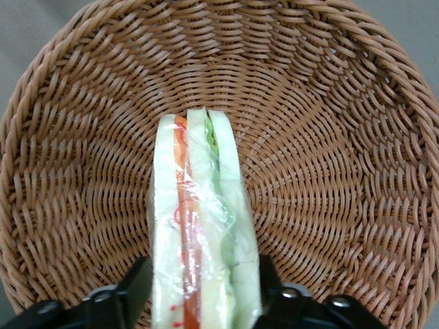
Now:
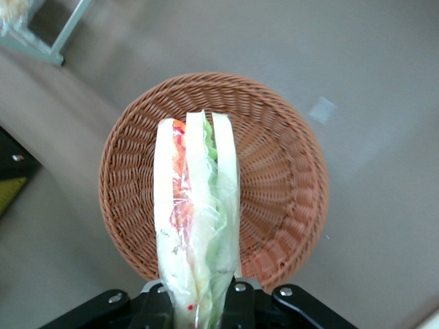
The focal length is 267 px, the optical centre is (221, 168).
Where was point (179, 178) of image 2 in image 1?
moved
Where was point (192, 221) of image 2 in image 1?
moved
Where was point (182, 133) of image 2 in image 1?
moved
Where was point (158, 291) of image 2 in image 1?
on the gripper
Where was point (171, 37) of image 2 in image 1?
out of view
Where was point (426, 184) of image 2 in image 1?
out of view
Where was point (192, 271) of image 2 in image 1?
moved
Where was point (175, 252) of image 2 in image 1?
moved
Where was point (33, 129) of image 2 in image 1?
out of view
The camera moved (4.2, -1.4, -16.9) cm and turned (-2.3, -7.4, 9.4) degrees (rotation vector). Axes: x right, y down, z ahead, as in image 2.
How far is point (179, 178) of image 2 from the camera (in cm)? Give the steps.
Same point in image 1: it moved, so can't triangulate
Depth ≈ 14.4 cm
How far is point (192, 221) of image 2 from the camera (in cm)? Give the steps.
Same point in image 1: it moved, so can't triangulate
Depth ≈ 13.0 cm
